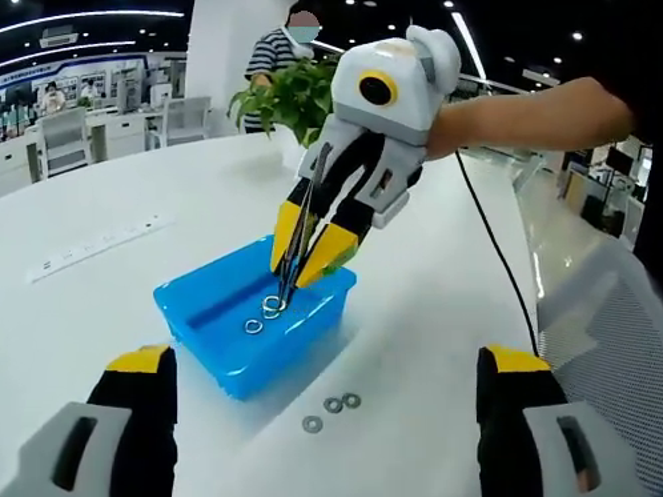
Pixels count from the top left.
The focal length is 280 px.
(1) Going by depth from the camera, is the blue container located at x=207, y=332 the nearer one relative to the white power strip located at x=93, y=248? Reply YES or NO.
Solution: YES
